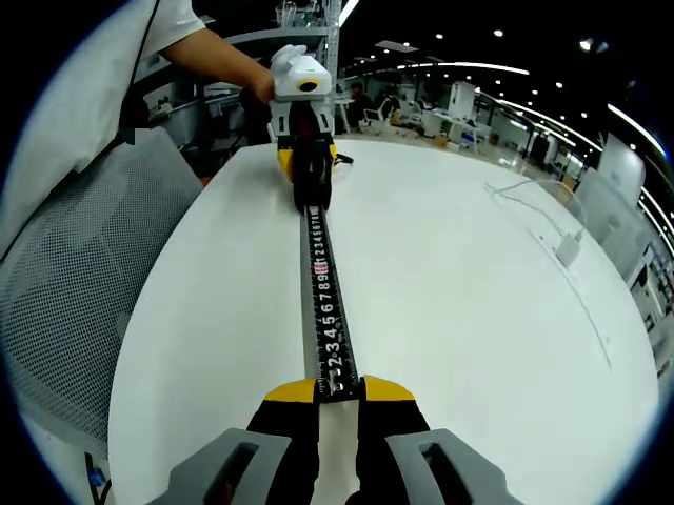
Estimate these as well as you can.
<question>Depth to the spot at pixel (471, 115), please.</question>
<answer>340.4 cm.</answer>
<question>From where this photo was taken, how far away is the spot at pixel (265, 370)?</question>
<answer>Its depth is about 13.2 cm.</answer>
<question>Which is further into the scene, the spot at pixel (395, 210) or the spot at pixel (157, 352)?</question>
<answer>The spot at pixel (395, 210) is farther.</answer>
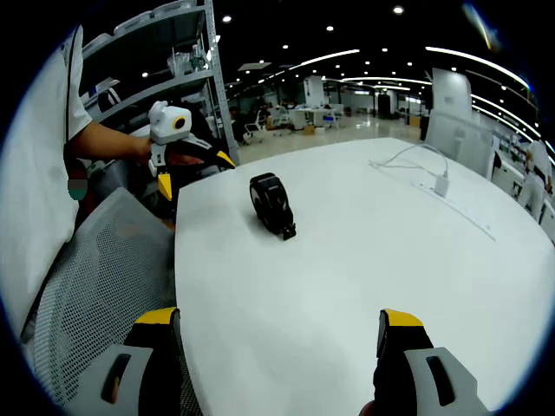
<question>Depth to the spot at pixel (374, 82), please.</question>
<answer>400.9 cm.</answer>
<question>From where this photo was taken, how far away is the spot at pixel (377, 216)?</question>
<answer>Its depth is about 28.6 cm.</answer>
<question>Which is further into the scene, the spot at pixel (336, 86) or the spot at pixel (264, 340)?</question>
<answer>The spot at pixel (336, 86) is farther.</answer>
